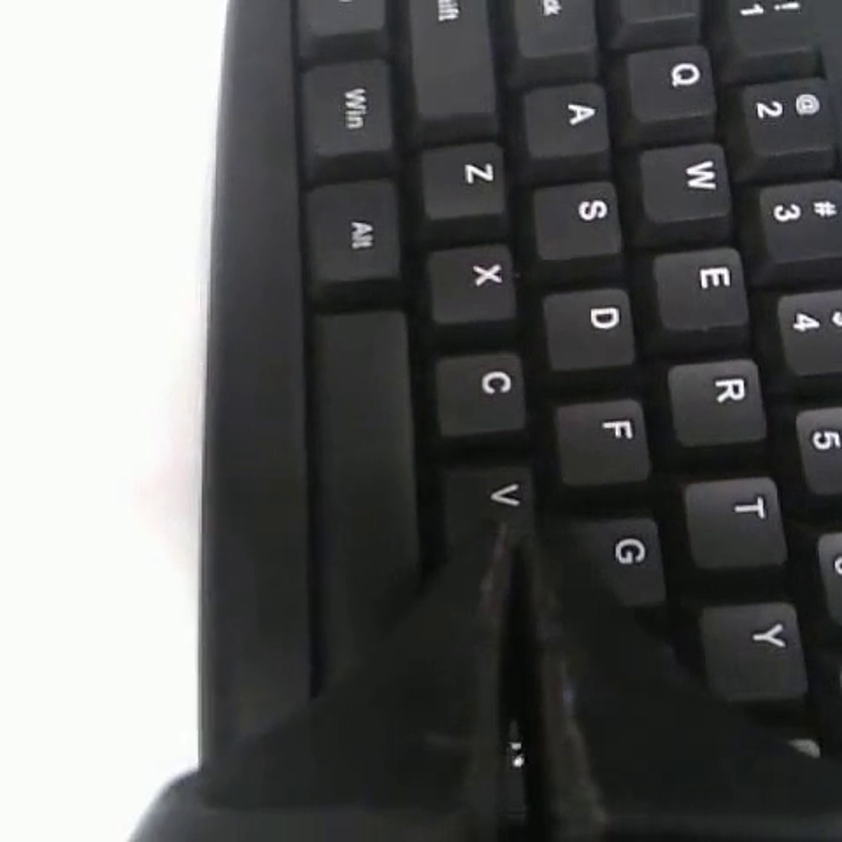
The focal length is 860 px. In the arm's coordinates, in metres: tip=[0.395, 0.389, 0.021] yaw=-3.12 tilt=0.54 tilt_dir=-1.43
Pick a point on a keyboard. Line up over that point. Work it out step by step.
Keyboard: pixel (672, 285)
Going straight down, the gripper lands at: (520, 618)
Gap right in the image ≈ 0.024 m
Gap up in the image ≈ 0.054 m
Image right, in the arm's axes = (cos(yaw), sin(yaw)) = (cos(-3.12), sin(-3.12)) = (-1.000, -0.022)
Image up, in the arm's axes = (-sin(yaw), cos(yaw)) = (0.022, -1.000)
Move = gap right * image right + gap up * image up = 0.024 * (-1.000, -0.022) + 0.054 * (0.022, -1.000) = (-0.023, -0.055) m
Goal = tip + move = (0.395, 0.389) + (-0.023, -0.055) = (0.372, 0.334) m
Length of the move = sqrt((-0.023)^2 + (-0.055)^2) = 0.060 m
Already lined up (within 0.02 m)? 0.060 >= 0.02, so no
